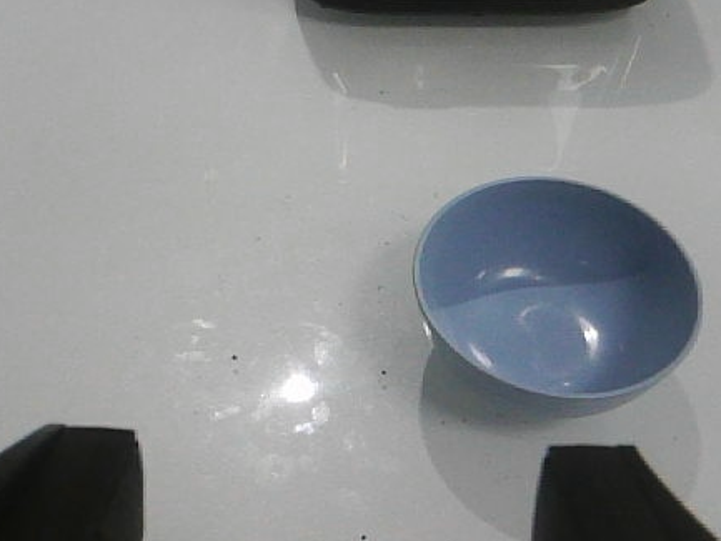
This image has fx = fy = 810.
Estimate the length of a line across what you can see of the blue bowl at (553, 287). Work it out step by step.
Physical size ≈ 13.3 cm
Edges: (438, 212), (671, 367)
Size in pixels = √((671 − 438)² + (367 − 212)²) = 280 px
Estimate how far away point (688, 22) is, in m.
0.607
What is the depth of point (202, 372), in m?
0.420
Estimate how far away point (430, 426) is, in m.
0.402
